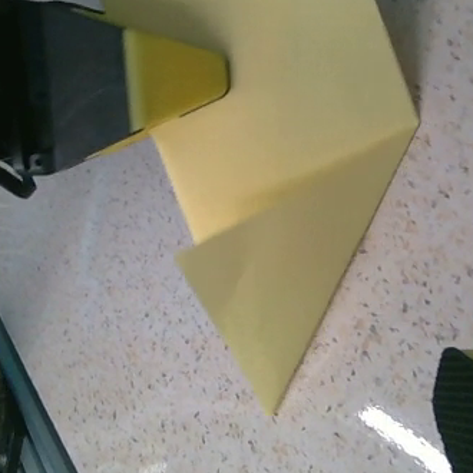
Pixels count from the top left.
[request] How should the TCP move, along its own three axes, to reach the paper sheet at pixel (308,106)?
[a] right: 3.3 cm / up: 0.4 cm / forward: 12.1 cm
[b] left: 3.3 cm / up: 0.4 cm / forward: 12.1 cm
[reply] a
